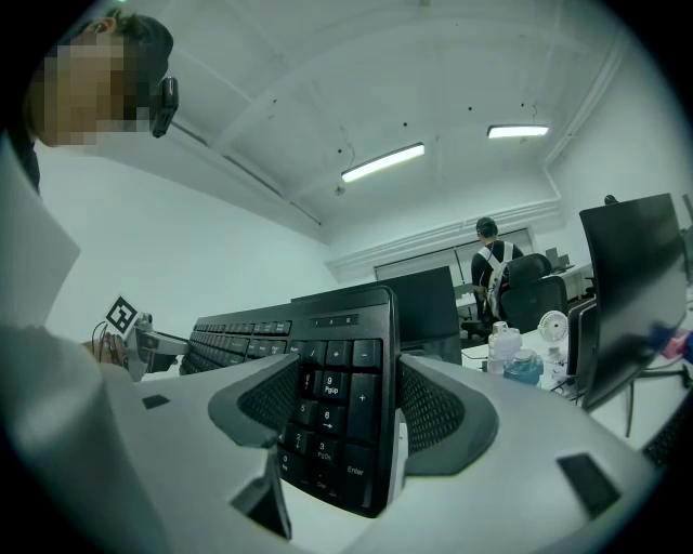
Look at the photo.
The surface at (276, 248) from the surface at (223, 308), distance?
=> ~1.17 m
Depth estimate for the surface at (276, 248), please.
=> ~2.24 m
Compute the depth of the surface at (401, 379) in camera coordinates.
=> ~0.09 m
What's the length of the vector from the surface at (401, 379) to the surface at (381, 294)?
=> ~0.06 m
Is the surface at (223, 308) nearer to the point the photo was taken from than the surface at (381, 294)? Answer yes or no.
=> no
